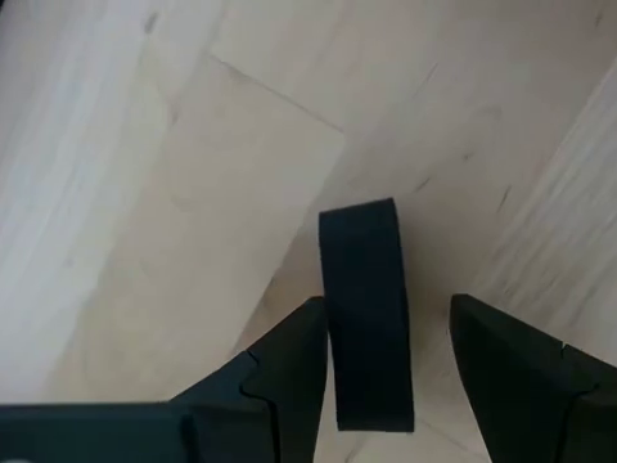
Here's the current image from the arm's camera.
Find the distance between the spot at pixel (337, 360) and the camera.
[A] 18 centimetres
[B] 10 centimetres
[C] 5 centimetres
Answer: B
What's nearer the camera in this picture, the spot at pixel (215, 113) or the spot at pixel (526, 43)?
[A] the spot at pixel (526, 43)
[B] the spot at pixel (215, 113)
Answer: A
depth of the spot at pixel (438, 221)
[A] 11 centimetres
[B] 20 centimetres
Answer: A
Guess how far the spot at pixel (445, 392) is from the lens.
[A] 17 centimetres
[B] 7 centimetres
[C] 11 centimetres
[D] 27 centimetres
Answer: C
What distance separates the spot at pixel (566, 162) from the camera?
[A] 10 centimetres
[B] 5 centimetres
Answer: A
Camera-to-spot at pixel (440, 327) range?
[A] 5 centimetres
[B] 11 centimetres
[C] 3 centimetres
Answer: B
